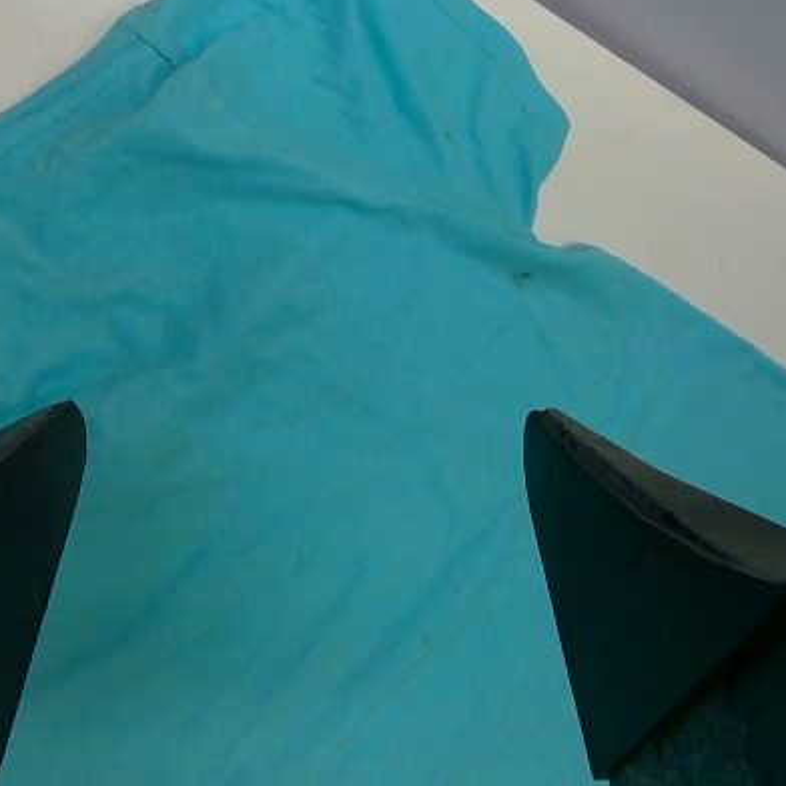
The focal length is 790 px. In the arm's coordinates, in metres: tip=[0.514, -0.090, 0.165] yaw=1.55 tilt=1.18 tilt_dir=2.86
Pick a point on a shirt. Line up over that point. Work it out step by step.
Shirt: pixel (299, 301)
Spot straight below the gripper: (105, 454)
Offset right in the image ~ 0.072 m
Offset up in the image ~ 0.064 m
Image right, in the arm's axes = (cos(yaw), sin(yaw)) = (cos(1.55), sin(1.55)) = (0.021, 1.000)
Image up, in the arm's axes = (-sin(yaw), cos(yaw)) = (-1.000, 0.021)
Move = offset right * image right + offset up * image up = 0.072 * (0.021, 1.000) + 0.064 * (-1.000, 0.021) = (-0.062, 0.073) m
New position = tip + move = (0.514, -0.090) + (-0.062, 0.073) = (0.452, -0.017) m
Distance to move = sqrt((-0.062)**2 + 0.073**2) = 0.096 m
Already lined up (within 0.02 m)? 0.096 >= 0.02, so no
